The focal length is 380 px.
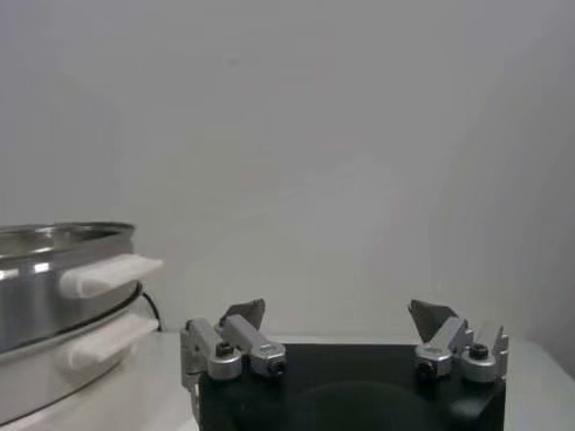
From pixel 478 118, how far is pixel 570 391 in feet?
1.280

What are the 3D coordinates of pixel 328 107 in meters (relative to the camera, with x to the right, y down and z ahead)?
(0.066, -0.172, 0.605)

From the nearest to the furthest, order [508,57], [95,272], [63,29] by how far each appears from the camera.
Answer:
[95,272] < [508,57] < [63,29]

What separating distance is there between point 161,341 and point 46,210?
334mm

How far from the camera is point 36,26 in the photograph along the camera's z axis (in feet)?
2.288

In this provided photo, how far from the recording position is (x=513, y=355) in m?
0.542

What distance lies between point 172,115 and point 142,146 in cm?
8.0

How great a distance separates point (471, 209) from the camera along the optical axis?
0.584 meters

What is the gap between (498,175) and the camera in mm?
568

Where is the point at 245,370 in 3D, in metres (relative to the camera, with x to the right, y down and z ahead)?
(-0.016, 0.060, 0.149)

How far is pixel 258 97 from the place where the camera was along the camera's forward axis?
2.057ft

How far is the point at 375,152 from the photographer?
0.601m

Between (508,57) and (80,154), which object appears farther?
(80,154)

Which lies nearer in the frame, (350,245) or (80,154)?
(350,245)

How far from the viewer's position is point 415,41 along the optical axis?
563 mm

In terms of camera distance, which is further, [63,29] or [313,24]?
[63,29]

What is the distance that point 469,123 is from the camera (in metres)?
0.566

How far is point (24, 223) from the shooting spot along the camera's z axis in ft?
2.528

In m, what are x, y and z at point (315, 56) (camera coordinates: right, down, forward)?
(0.045, -0.248, 0.597)

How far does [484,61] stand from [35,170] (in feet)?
2.622

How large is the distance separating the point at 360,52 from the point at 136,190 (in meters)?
0.446

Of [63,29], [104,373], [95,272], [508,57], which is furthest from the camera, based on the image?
[63,29]

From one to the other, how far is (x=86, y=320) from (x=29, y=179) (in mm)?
525
